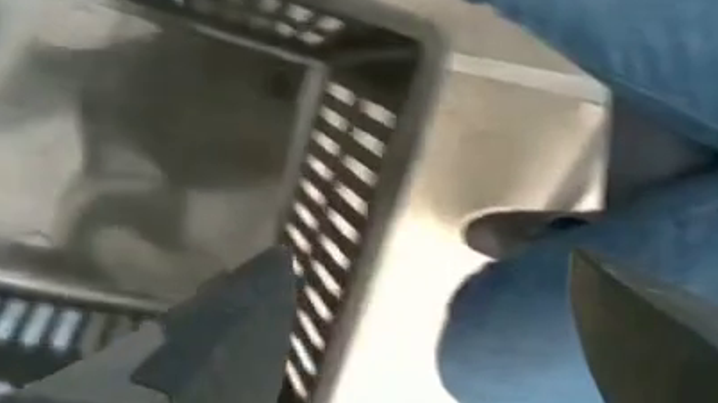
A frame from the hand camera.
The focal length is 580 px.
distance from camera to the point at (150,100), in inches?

6.4 in.

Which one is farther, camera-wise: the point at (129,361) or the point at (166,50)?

The point at (166,50).

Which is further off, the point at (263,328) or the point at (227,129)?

The point at (227,129).

